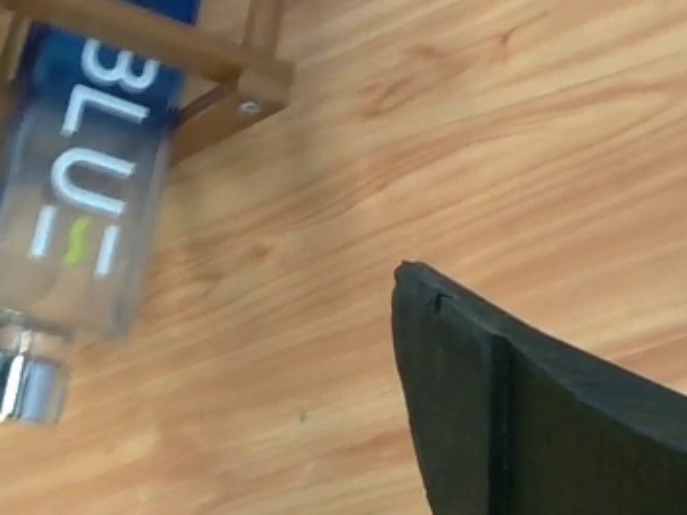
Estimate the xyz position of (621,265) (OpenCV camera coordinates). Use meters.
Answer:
(0.124, 0.002, 0.418)

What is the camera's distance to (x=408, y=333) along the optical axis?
0.145 m

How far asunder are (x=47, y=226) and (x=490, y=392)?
0.711 ft

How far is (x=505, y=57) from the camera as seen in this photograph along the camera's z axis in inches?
17.78

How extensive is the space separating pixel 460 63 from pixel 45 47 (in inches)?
9.31

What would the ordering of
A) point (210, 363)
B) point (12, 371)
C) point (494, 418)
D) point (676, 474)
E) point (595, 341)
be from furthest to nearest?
point (210, 363) > point (595, 341) > point (12, 371) > point (494, 418) > point (676, 474)

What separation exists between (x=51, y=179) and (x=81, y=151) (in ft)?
0.049

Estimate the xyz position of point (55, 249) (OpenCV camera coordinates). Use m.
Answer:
(-0.102, -0.002, 0.287)

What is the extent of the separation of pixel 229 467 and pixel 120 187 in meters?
0.181

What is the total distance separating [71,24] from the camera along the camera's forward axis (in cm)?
26.3

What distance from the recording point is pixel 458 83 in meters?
0.454

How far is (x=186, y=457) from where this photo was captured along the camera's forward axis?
430 mm

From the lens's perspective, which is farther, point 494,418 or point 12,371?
point 12,371

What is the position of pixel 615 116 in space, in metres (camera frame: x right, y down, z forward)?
(0.129, -0.070, 0.435)

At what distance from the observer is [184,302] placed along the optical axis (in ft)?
1.478

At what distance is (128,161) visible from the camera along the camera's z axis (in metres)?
0.302

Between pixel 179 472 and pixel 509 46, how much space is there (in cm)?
27.7

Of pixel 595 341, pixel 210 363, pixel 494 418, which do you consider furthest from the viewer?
pixel 210 363

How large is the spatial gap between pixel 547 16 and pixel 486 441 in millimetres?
383

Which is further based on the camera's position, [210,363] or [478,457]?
[210,363]

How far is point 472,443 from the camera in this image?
0.379ft

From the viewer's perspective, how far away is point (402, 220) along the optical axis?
44.1 centimetres

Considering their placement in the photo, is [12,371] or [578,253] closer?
[12,371]
